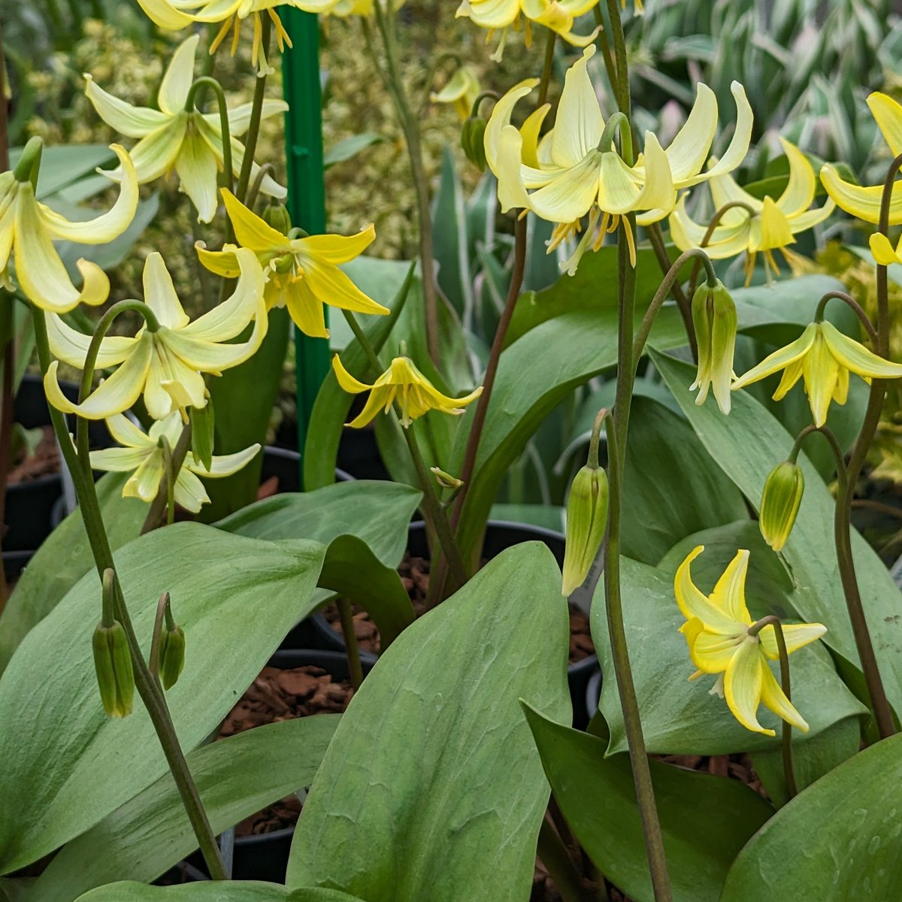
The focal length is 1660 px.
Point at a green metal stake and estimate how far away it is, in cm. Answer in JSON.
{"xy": [305, 190], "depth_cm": 60.3}
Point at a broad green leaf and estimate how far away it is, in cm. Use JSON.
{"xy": [693, 700], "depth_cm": 43.7}
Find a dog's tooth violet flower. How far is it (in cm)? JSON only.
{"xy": [163, 346], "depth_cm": 37.5}
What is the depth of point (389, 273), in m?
0.686
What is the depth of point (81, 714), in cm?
43.6
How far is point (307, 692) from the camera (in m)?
0.614
